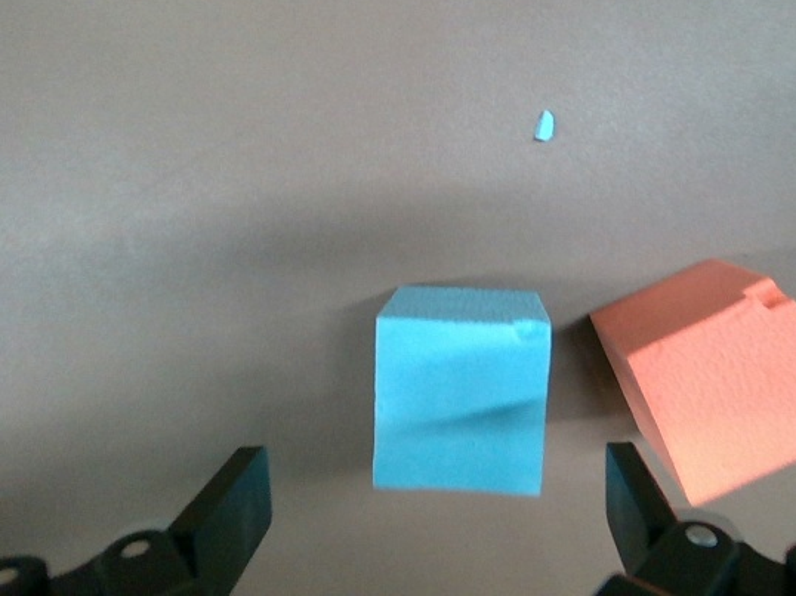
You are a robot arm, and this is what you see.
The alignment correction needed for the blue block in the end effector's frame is 0.2 inches right and 0.2 inches up.
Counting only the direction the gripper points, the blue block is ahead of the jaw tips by 1.4 inches.
